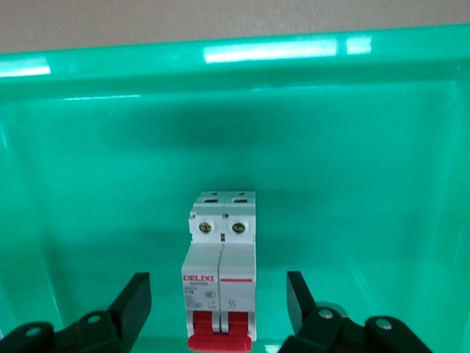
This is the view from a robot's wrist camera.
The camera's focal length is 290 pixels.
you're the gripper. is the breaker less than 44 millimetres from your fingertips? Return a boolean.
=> True
